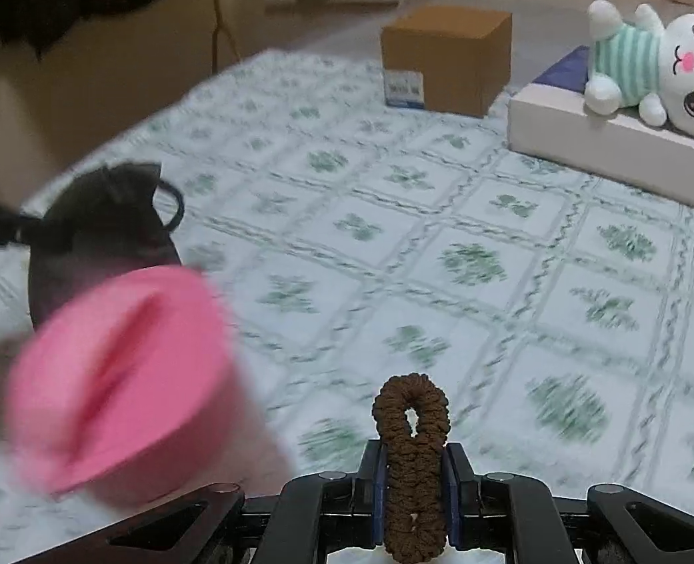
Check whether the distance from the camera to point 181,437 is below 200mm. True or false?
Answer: true
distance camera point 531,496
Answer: The camera is 81mm from point 531,496.
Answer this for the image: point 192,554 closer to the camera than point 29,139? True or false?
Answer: true
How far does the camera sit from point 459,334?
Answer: The camera is 309mm from point 459,334.
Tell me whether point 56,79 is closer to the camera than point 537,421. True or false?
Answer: false
